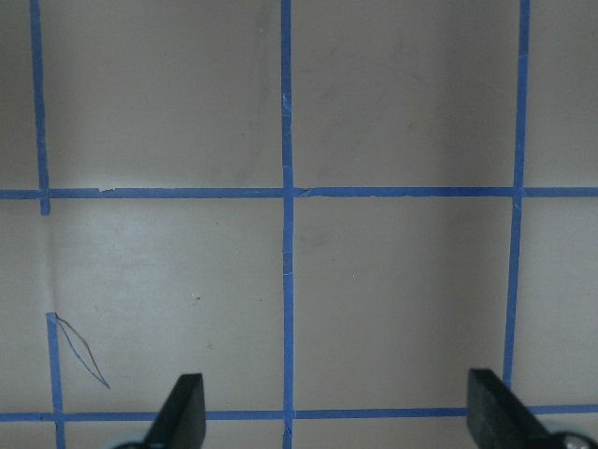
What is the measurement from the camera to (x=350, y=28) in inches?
16.88

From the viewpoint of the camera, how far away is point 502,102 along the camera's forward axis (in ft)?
1.446

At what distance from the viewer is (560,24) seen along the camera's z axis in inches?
17.08

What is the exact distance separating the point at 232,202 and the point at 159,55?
16.0 cm

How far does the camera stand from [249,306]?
0.458m

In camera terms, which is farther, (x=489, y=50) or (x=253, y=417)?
(x=253, y=417)

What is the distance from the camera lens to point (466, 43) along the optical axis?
0.433 metres

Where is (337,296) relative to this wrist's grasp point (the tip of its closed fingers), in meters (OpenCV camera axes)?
(0.027, 0.018, 0.299)

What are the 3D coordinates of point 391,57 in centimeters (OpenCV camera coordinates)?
(9.0, -16.6, 43.3)

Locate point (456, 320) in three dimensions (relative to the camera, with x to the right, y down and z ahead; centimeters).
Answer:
(16.6, 10.3, 46.5)

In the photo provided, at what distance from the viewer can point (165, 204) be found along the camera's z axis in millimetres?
444

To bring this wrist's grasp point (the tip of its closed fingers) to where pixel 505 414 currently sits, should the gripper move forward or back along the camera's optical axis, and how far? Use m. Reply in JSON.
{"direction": "back", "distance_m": 0.043}

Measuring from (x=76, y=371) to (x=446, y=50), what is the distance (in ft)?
1.664

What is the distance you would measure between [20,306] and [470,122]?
0.502 meters

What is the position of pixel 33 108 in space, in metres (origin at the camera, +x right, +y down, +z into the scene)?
(-0.266, -0.115, 0.429)

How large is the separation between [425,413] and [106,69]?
489mm

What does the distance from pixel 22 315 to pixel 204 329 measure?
18.9 centimetres

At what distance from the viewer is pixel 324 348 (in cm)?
46.5

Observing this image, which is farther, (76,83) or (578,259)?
(578,259)

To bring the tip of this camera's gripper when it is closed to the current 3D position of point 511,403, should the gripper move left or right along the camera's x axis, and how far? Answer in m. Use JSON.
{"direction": "right", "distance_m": 0.047}

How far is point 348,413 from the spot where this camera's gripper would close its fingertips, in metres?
0.350

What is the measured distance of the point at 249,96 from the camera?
1.423ft

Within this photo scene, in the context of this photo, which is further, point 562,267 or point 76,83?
point 562,267

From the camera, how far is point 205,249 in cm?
45.0

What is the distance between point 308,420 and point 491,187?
31.5 centimetres
